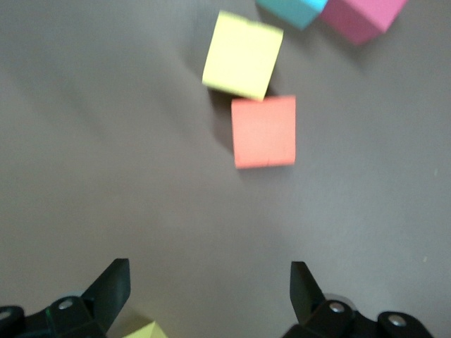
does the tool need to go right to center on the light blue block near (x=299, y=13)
yes
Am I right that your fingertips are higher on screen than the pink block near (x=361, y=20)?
no
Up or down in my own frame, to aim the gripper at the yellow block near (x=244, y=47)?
up
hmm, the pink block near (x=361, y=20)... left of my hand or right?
right
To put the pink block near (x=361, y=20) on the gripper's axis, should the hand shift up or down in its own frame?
up
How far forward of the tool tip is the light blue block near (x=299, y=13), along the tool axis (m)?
0.116 m
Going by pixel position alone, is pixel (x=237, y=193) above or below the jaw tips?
above
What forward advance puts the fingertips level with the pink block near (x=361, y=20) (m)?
0.103 m
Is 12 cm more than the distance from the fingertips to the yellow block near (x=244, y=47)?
no
